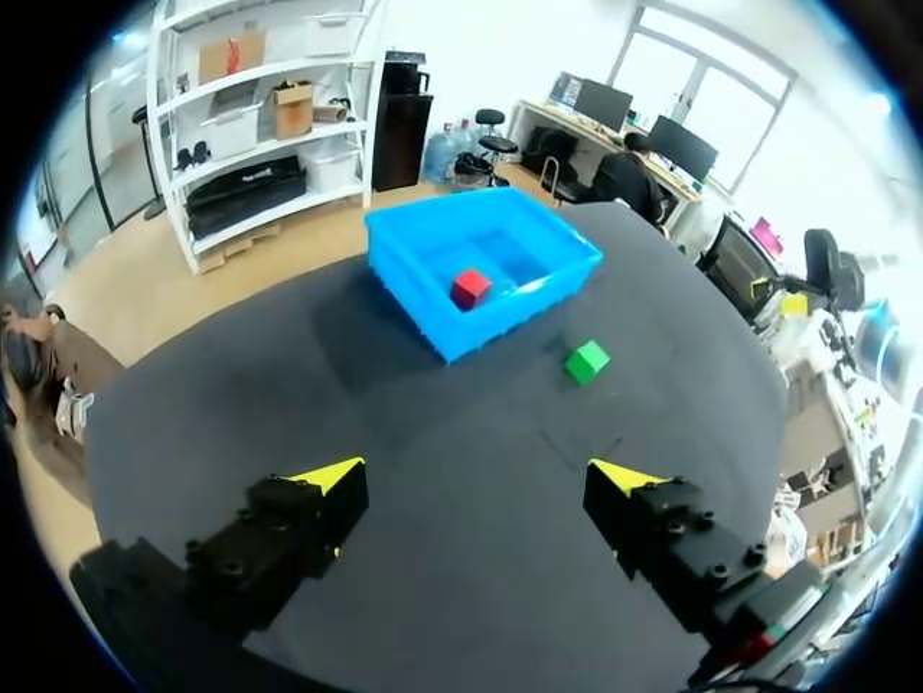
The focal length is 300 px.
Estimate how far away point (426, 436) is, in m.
0.24
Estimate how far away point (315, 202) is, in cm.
135.6
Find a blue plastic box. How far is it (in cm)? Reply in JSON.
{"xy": [495, 231], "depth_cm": 41.7}
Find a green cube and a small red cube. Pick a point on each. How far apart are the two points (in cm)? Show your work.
Green cube: at (584, 364), depth ≈ 28.9 cm
Small red cube: at (469, 288), depth ≈ 29.5 cm
Gap in the image plane ≈ 13.7 cm
Depth gap = 29.5 - 28.9 = 0.6 cm
Total distance = sqrt(gap in the image plane^2 + depth gap^2) = sqrt(13.7^2 + 0.6^2) = 13.7 cm
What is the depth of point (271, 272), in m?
1.17
